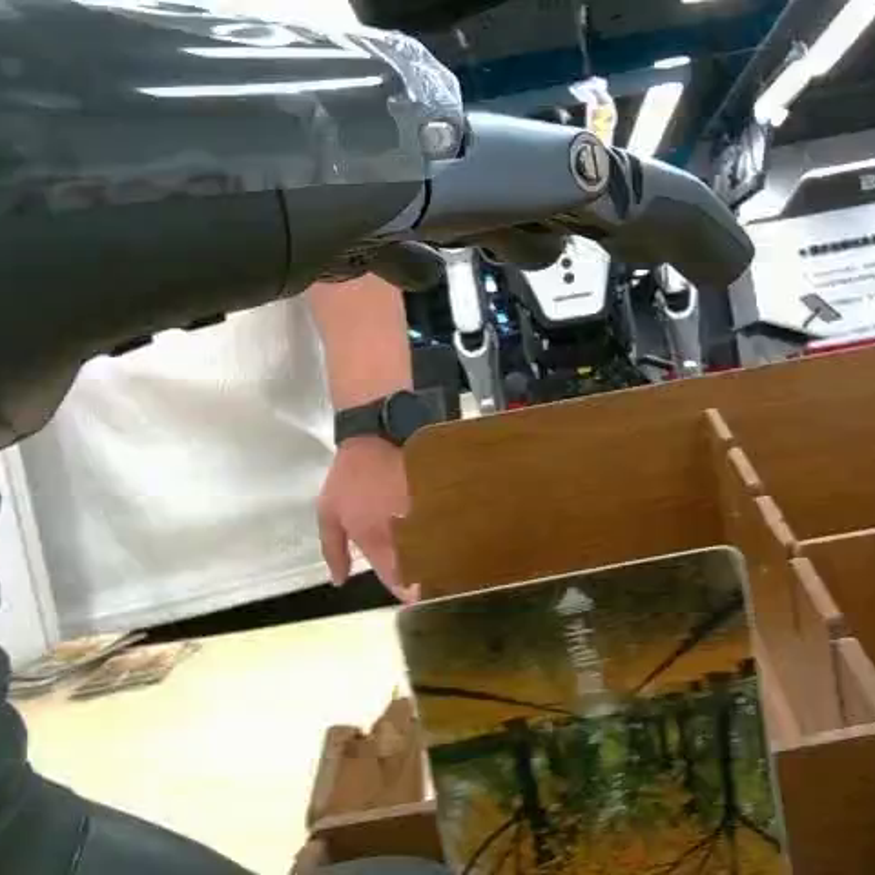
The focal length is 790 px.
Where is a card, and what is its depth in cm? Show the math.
Position in the image: (595, 728)
Opposite edges: (426, 761), (759, 708)
Span in pixels = √((759 - 426)² + (761 - 708)²) = 337 px
Actual span ≈ 5.3 cm
Depth = focal length · actual span / span in pixels = 790 · 5.3 / 337 = 12.4 cm
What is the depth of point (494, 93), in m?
4.318
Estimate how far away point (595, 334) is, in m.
2.178
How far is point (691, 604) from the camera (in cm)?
12.2
